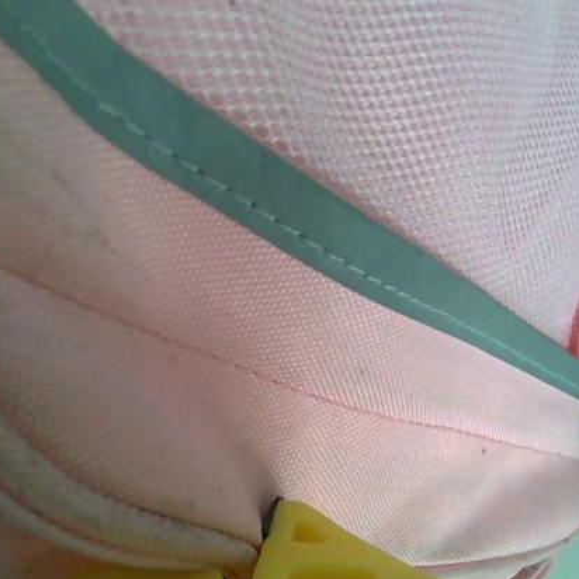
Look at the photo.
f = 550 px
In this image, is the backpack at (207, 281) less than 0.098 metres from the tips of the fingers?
Yes

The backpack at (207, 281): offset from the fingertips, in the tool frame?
Left 0.006 metres, up 0.041 metres and forward 0.014 metres

